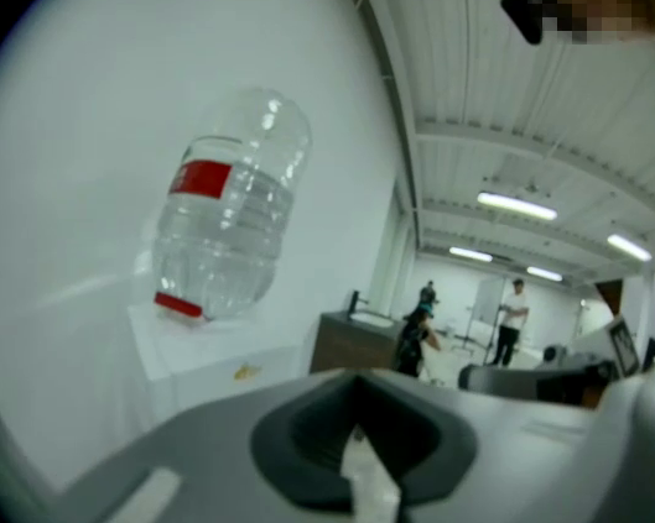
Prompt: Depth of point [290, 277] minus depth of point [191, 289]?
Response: Point [290, 277] is farther by 59.5 cm.

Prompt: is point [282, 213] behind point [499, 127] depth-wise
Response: no

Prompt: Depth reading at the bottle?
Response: It's about 28.3 cm away.

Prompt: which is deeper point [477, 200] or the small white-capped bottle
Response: I can't find the small white-capped bottle in this picture.

